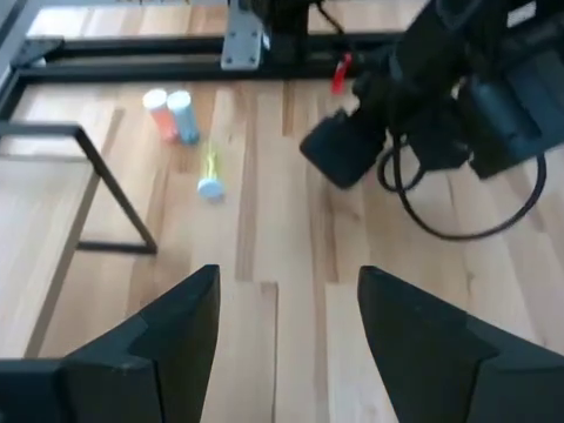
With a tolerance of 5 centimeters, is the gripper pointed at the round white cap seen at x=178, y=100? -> No
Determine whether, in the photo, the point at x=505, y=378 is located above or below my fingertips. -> The point at x=505, y=378 appears below the fingertips in the photo.
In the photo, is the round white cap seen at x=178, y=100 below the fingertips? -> No.
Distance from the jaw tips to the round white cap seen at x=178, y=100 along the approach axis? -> Around 0.331 meters to go.
